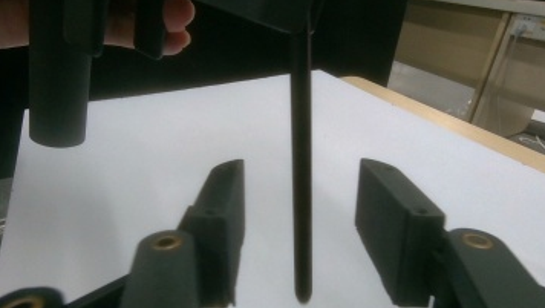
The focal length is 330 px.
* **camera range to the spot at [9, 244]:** 25 cm.
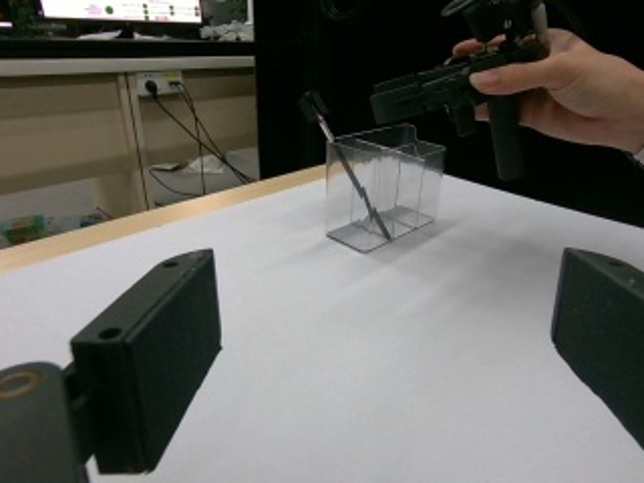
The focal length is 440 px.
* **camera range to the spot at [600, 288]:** 8 cm.
